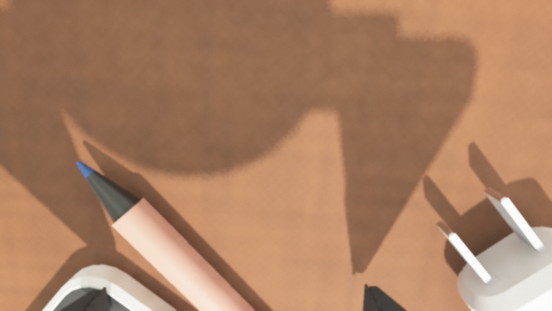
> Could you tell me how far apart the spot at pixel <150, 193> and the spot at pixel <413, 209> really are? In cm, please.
6.7
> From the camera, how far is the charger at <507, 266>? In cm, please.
7.2
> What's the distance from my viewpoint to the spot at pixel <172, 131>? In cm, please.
7.6
